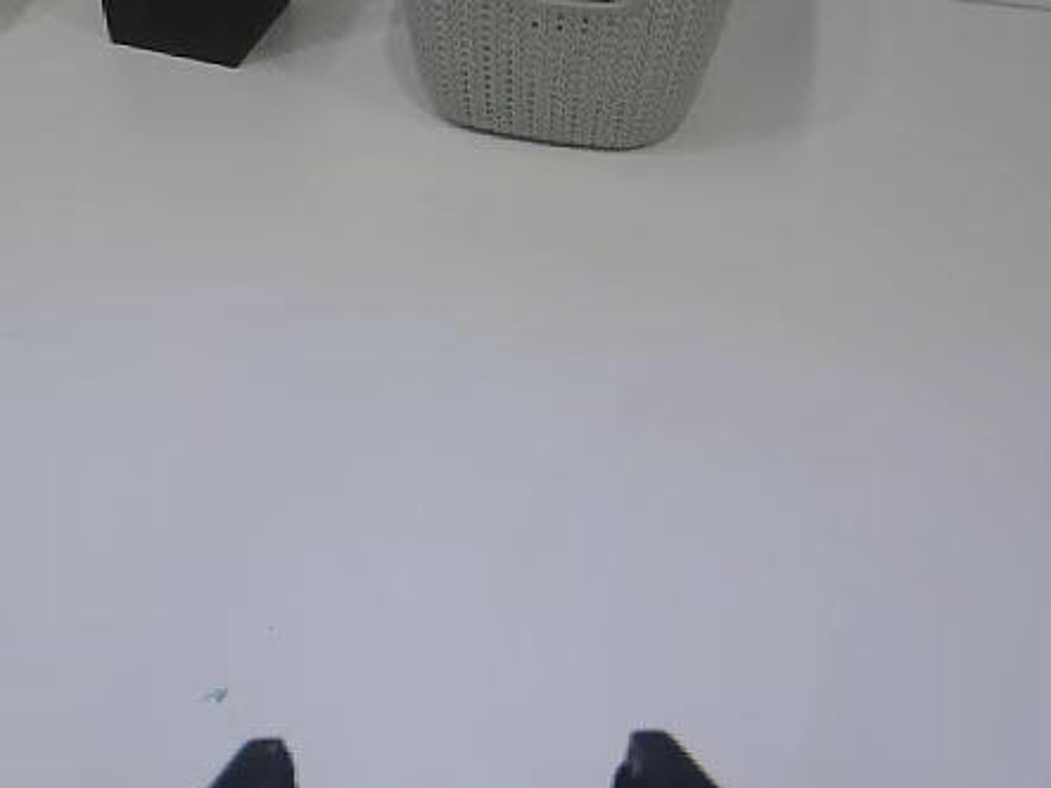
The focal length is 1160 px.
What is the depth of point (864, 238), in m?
0.513
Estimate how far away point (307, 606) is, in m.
0.389
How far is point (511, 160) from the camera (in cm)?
54.4
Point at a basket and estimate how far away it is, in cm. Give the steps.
Location: (575, 72)
Edges: (423, 74), (701, 74)
Span in the image = 701 - 423 = 278 px
Physical span ≈ 12.8 cm
Depth = focal length × physical span / span in the image = 1160 × 12.8 / 278 = 53.4 cm
